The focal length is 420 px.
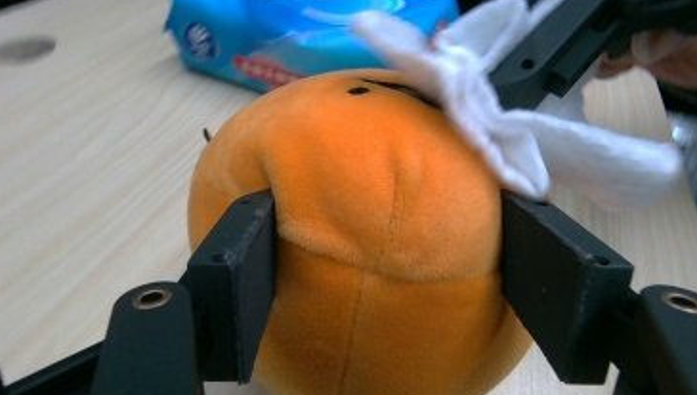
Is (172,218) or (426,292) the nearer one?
(426,292)

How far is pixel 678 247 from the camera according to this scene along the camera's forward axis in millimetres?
225

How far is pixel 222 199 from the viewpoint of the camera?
10.0 cm

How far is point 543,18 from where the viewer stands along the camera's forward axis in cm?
10.3

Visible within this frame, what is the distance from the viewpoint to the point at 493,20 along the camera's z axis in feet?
0.313

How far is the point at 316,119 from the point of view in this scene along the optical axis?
0.295 feet

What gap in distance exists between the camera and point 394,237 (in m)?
0.082

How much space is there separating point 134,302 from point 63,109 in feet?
0.963

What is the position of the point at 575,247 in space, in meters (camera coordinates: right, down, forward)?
(0.038, 0.008, 0.070)

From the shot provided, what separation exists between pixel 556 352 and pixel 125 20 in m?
0.459

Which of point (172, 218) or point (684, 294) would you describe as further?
point (172, 218)

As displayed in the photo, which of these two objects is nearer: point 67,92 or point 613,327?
point 613,327

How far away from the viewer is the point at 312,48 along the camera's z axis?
0.261 m

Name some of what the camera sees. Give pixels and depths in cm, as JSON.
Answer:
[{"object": "orange plush", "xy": [367, 249], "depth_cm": 8.3}]

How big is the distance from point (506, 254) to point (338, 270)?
3.6 centimetres

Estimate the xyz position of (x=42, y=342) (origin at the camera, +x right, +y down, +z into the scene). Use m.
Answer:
(-0.127, 0.060, 0.173)

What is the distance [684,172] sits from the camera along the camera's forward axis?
271 millimetres

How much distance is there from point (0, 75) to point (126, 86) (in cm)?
10.2
